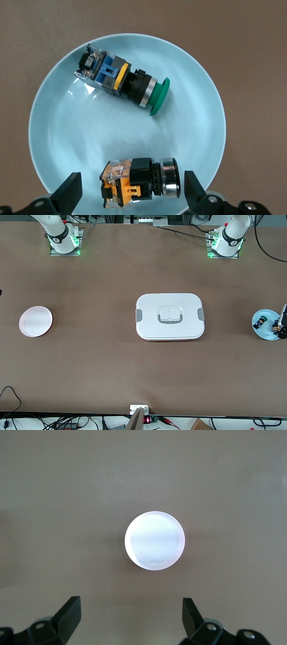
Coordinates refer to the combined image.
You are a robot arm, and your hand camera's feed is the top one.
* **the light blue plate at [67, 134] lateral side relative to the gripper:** Left.
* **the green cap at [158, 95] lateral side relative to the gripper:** Right.
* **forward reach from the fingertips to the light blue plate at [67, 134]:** 12 millimetres.
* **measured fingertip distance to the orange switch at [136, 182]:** 19 millimetres.
